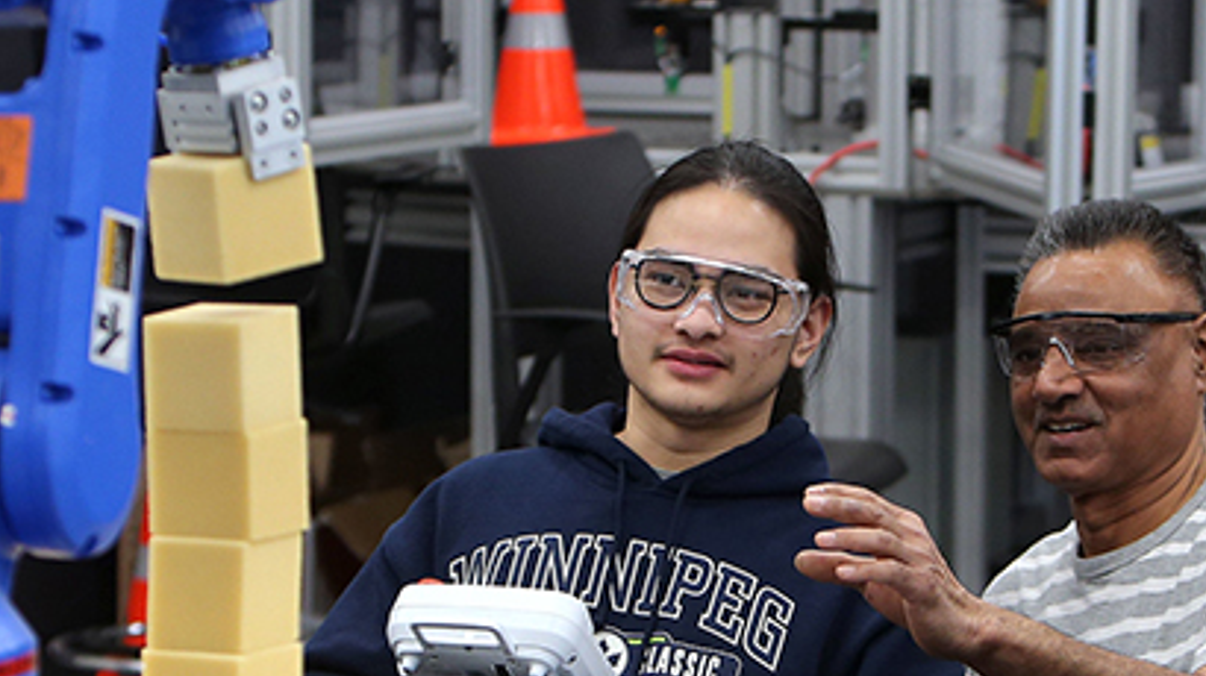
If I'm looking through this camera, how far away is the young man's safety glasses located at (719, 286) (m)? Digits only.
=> 3.252
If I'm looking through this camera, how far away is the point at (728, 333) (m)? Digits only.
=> 3.264
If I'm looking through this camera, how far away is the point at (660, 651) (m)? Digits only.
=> 3.179
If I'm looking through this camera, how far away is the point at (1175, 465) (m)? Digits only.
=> 3.393
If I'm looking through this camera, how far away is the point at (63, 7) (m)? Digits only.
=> 2.109
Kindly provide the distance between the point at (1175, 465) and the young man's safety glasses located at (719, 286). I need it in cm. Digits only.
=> 43.3
